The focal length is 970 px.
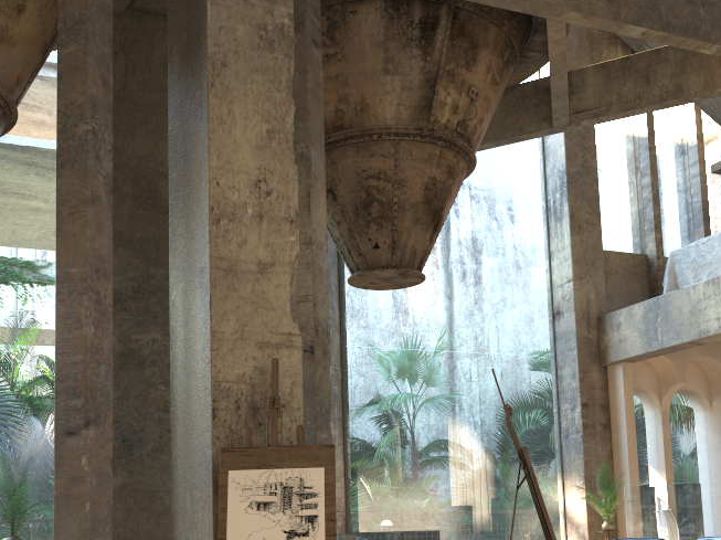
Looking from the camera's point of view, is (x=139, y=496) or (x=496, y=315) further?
(x=496, y=315)

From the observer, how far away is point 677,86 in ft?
37.0

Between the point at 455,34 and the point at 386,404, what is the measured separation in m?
42.6

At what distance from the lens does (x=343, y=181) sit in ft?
32.7

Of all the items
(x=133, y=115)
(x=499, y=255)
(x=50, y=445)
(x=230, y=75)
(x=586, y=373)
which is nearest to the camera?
(x=230, y=75)

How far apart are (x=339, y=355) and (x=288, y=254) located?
250 inches

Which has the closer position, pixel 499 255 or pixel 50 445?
pixel 50 445

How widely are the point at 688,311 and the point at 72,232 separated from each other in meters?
8.13

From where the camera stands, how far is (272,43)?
6.93m

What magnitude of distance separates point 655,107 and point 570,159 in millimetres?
3235

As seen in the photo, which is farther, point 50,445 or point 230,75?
point 50,445

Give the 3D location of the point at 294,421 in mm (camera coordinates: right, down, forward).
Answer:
(-433, 983, 6268)

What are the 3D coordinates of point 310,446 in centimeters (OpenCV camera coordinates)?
(-30, 106, 574)

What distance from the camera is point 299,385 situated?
635 centimetres

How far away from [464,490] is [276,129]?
4969 cm

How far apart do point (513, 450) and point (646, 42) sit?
41419mm

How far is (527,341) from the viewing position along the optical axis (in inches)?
2304

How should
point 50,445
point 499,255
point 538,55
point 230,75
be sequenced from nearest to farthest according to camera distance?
point 230,75 < point 538,55 < point 50,445 < point 499,255

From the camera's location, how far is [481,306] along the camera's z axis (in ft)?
187

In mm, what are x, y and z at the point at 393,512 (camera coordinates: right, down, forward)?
(1667, 12012, 47154)

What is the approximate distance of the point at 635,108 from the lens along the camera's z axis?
11.5 m

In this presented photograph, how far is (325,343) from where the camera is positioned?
8205 mm

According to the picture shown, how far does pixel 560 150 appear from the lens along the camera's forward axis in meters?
14.7
